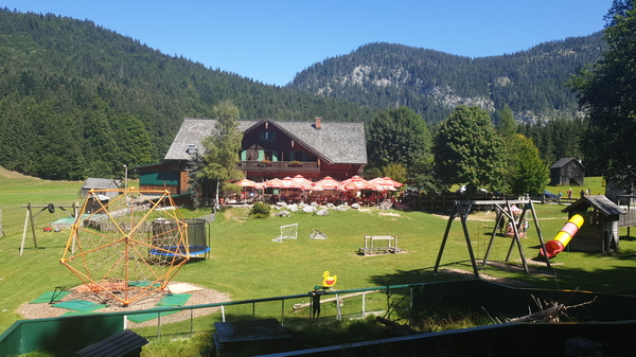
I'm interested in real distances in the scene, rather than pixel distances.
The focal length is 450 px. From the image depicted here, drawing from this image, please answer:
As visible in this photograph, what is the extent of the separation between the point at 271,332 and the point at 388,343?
3031 mm

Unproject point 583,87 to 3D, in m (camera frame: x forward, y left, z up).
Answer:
(26.81, -15.70, 5.39)

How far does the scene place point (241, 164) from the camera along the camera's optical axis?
51250 mm

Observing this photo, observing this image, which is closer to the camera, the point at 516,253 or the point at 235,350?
the point at 235,350

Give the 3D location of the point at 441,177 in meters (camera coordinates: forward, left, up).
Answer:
(41.69, -11.35, 0.10)

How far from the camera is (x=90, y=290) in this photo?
54.1 feet

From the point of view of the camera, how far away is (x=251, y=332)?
9.06m

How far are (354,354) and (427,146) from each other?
73823mm

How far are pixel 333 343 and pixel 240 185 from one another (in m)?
32.9

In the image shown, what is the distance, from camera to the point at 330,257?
22.3 m

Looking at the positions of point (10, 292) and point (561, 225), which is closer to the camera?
point (10, 292)

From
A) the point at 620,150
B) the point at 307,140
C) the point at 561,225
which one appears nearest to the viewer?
the point at 620,150

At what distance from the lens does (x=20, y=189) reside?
74.2 metres

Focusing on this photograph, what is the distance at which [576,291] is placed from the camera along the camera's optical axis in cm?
1030

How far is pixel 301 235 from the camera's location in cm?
2898

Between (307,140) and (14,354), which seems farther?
(307,140)

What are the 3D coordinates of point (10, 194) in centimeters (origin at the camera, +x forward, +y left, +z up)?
(6444, 4375, -226)

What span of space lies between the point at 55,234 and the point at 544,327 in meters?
29.8

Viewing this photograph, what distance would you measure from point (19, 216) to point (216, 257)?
1048 inches

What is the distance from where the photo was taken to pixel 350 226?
106 feet

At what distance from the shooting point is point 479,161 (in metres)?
39.2

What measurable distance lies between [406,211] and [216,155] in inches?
682

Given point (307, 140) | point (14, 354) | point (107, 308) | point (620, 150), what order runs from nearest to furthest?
point (14, 354) → point (107, 308) → point (620, 150) → point (307, 140)
